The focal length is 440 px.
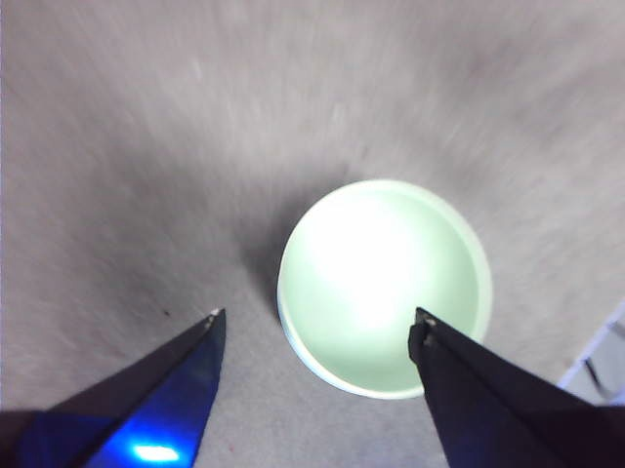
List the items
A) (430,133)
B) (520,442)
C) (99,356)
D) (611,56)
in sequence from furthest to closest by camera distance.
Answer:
(611,56), (430,133), (99,356), (520,442)

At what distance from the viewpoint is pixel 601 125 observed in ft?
1.48

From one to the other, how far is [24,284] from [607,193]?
50.9cm

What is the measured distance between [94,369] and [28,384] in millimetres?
44

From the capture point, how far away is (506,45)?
0.46 metres

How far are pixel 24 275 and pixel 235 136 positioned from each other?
0.20 metres

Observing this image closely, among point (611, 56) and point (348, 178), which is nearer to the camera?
point (348, 178)

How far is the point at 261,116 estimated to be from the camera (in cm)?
39.9

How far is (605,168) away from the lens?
0.43 meters

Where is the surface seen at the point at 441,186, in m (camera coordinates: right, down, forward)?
(0.111, -0.044, 0.404)

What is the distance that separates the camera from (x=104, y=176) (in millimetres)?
361

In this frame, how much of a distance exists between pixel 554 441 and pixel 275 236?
1.029 ft

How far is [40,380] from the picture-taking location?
313mm

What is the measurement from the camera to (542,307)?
38.3cm

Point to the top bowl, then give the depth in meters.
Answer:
(382,284), 0.362 meters

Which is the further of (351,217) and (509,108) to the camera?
(509,108)

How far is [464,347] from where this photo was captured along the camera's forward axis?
4.05 inches

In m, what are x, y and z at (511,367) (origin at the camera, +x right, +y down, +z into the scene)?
(0.040, 0.028, 0.093)
